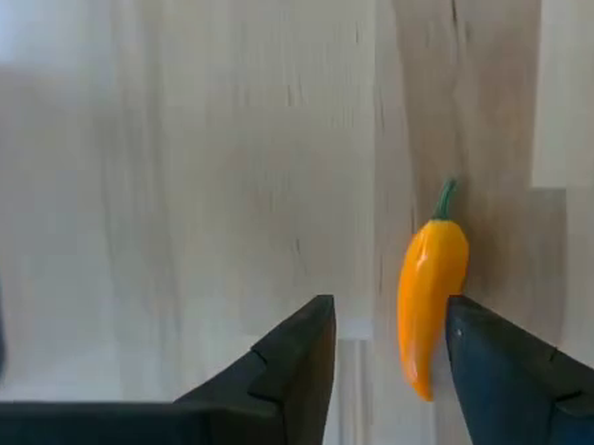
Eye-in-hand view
(1) How far in the gripper's pointing direction does the orange pepper at column 431, row 304 lie beyond the fingertips in millimetres? Leave out the unit.
Solution: 10
(2) Left or right: which way must the jaws travel to line up with the orange pepper at column 431, row 304?
Solution: right
